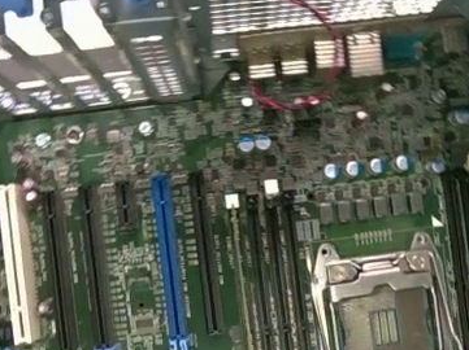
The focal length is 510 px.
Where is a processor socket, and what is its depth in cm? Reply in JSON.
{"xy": [392, 349], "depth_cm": 29.0}
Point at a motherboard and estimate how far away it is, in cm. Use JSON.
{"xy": [207, 271], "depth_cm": 28.4}
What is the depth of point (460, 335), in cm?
29.5
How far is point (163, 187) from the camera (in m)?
0.282
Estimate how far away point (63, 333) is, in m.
0.281
